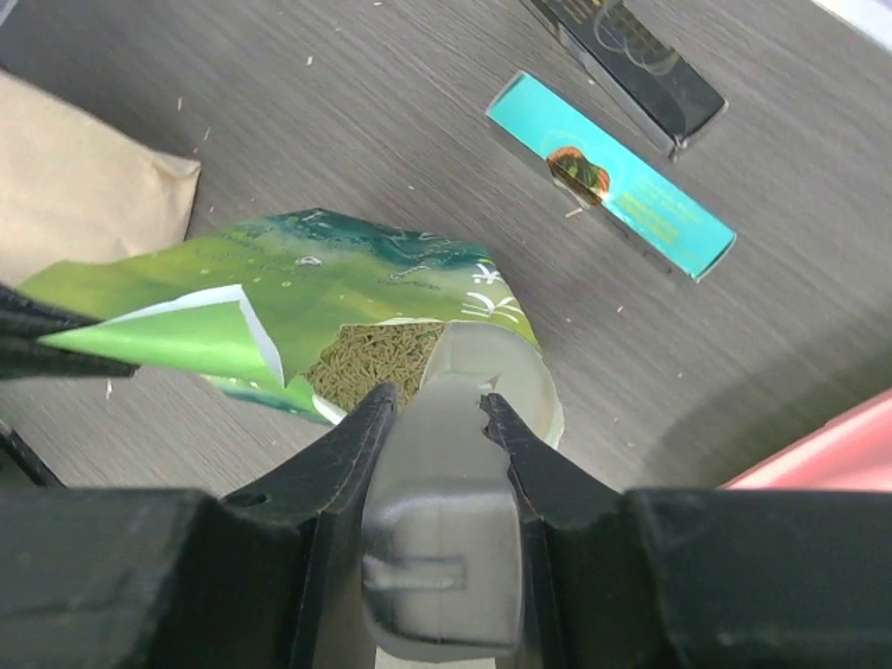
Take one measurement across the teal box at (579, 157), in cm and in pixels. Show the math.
Real size ≈ 18.8 cm
Endpoints: (499, 95), (715, 264)
Size in the image = √((715 − 499)² + (264 − 95)²) = 274 px
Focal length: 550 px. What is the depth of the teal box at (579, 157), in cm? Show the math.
Depth = focal length × real size / size in the image = 550 × 18.8 / 274 = 37.7 cm
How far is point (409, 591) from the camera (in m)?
0.076
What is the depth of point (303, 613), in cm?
6.1
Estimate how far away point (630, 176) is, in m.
0.368
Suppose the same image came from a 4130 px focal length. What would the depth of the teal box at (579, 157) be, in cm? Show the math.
Depth = focal length × real size / size in the image = 4130 × 18.8 / 274 = 283.4 cm
